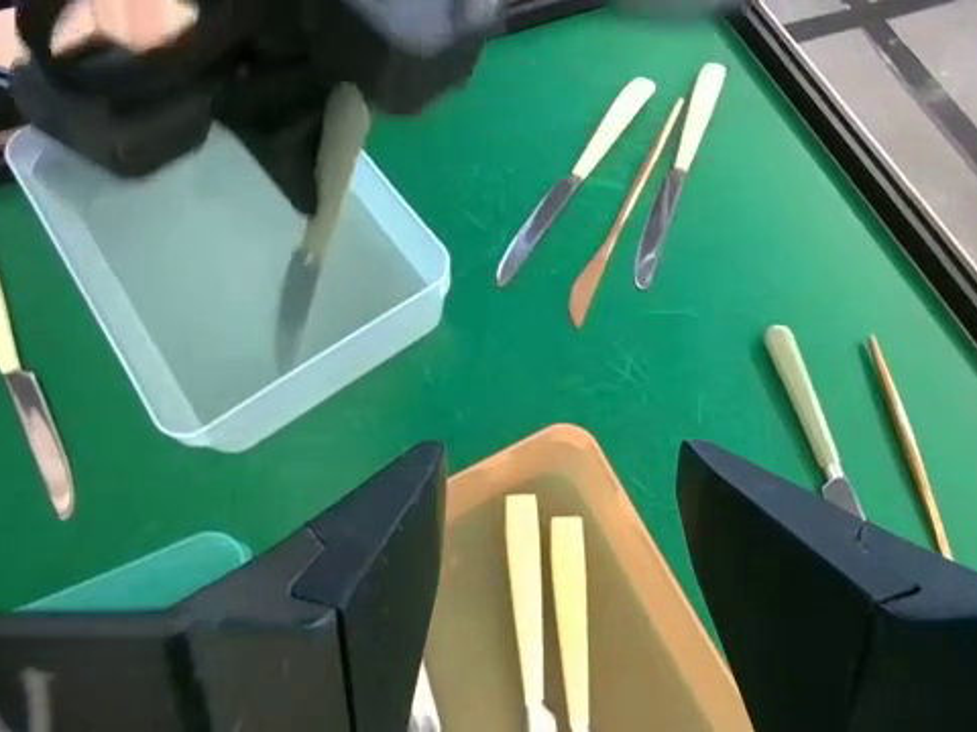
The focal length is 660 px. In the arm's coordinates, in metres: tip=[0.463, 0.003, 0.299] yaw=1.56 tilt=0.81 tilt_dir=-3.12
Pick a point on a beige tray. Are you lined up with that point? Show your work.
Beige tray: at (662, 678)
Spot straight below the gripper: (558, 623)
Offset right in the picture ≈ 0.055 m
Offset up in the picture ≈ -0.027 m
Picture right, in the arm's axes = (cos(yaw), sin(yaw)) = (cos(1.56), sin(1.56)) = (0.011, 1.000)
Picture up, in the arm's axes = (-sin(yaw), cos(yaw)) = (-1.000, 0.011)
Move = offset right · picture right + offset up · picture up = 0.055 · (0.011, 1.000) + (-0.027) · (-1.000, 0.011) = (0.028, 0.055) m
Goal = tip + move = (0.463, 0.003) + (0.028, 0.055) = (0.491, 0.058) m
Distance to move = √(0.028² + 0.055²) = 0.062 m
Lined up (within 0.02 m)? 0.062 ≥ 0.02, so no
